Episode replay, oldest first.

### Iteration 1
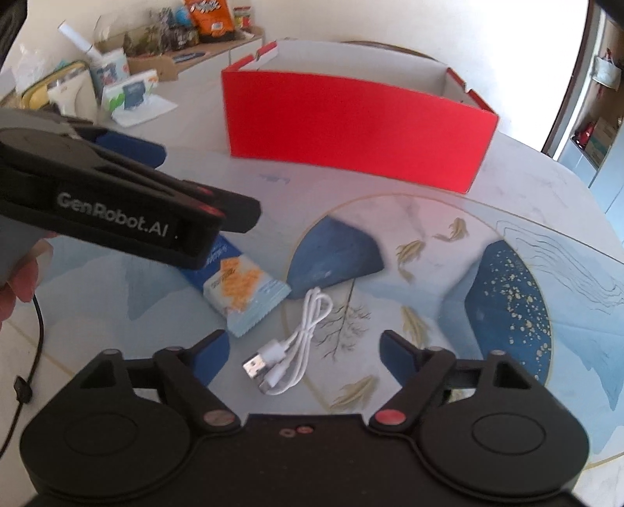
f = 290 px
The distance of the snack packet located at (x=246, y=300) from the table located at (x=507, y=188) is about 36.7cm.
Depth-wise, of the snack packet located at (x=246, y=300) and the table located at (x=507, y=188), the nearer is the snack packet.

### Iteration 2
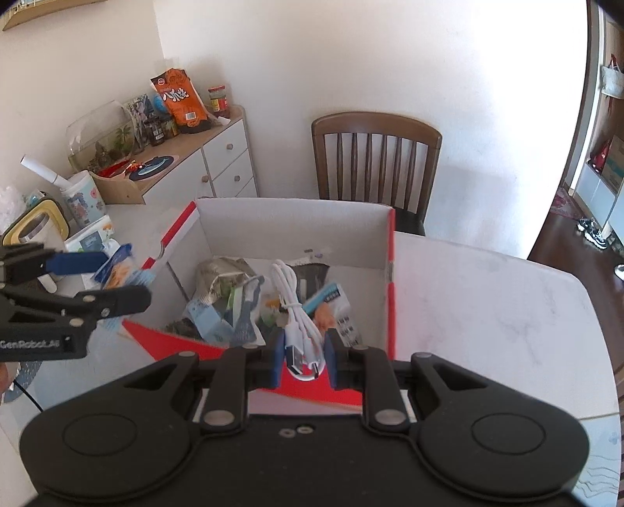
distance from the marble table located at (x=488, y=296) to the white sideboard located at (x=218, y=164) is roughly 89.6cm
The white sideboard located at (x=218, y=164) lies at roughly 93.2cm from the camera.
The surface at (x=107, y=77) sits 66.5cm from the camera.
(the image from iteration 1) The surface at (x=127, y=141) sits 14.8cm from the camera.

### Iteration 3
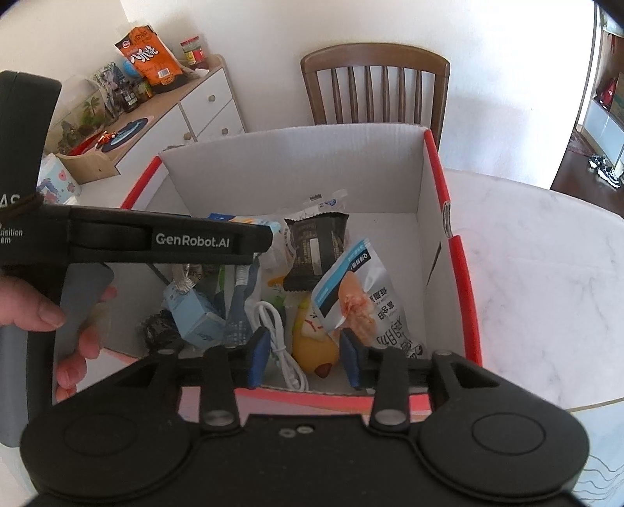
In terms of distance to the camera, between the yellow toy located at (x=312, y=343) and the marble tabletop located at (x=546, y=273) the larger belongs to the marble tabletop.
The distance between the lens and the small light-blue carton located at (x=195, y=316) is 21.9cm.
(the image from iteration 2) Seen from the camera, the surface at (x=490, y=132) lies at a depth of 78.9cm.
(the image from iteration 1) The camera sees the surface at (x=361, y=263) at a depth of 22.8cm.
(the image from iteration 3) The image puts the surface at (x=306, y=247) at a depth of 21.6cm.
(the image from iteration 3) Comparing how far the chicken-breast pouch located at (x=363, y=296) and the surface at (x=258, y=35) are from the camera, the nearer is the chicken-breast pouch located at (x=363, y=296).
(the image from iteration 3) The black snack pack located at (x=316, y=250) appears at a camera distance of 21.2cm.
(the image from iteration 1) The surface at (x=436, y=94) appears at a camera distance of 37.1cm.
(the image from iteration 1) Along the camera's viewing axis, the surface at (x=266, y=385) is 16.1cm out.
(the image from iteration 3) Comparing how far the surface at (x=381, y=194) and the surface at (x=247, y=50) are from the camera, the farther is the surface at (x=247, y=50).
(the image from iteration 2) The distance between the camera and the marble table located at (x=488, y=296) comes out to 35.8cm.
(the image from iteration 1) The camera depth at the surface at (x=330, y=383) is 16.9cm.
